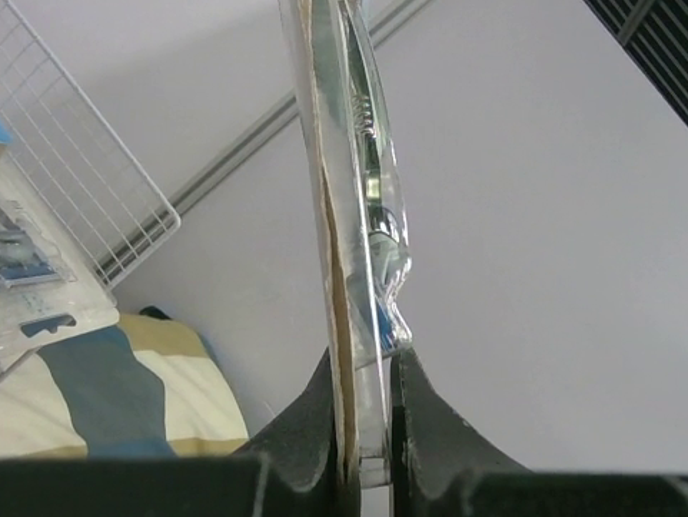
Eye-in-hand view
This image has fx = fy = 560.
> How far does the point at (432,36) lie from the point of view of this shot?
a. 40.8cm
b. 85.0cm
b. 85.0cm
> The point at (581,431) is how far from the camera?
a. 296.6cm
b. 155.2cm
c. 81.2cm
c. 81.2cm
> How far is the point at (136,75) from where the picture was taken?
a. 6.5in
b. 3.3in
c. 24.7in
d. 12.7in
c. 24.7in
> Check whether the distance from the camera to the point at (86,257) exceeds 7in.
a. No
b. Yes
b. Yes
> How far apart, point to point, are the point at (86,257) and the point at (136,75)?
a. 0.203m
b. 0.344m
b. 0.344m
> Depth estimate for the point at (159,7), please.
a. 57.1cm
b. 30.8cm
a. 57.1cm
